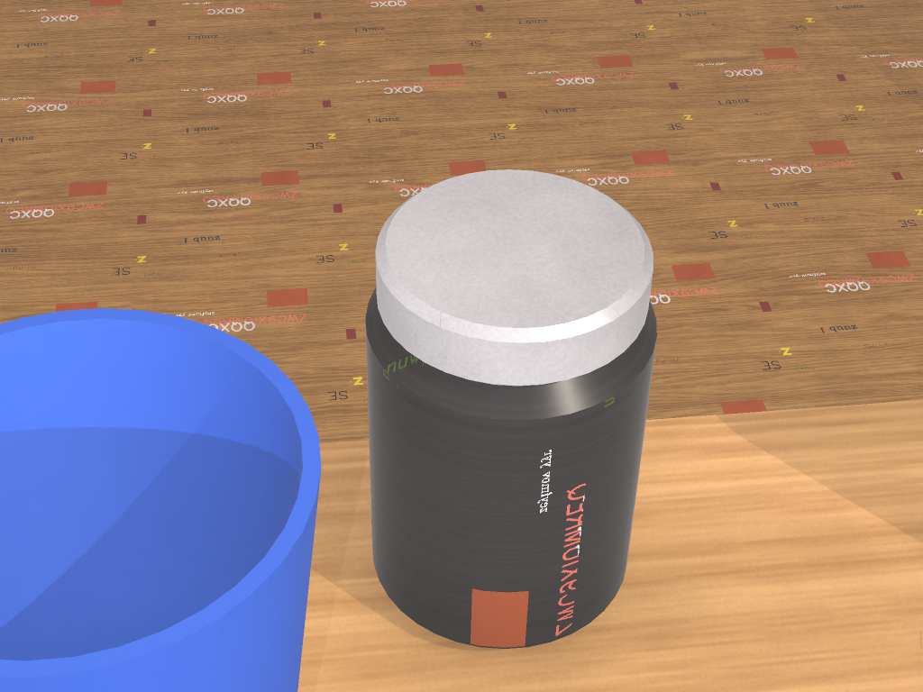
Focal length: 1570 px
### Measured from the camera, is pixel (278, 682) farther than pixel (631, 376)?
no

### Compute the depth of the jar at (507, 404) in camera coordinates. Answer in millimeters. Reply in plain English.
The jar at (507, 404) appears at a camera distance of 309 millimetres.

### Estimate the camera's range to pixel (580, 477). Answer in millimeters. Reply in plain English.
The camera sees pixel (580, 477) at a depth of 324 millimetres.

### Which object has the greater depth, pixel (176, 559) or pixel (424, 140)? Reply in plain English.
In terms of distance to the camera, between pixel (176, 559) and pixel (424, 140) the larger belongs to pixel (424, 140).

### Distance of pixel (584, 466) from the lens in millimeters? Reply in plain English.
The camera's distance to pixel (584, 466) comes out to 323 millimetres.

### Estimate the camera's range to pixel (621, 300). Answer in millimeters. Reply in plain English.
The estimated depth of pixel (621, 300) from the camera is 306 millimetres.

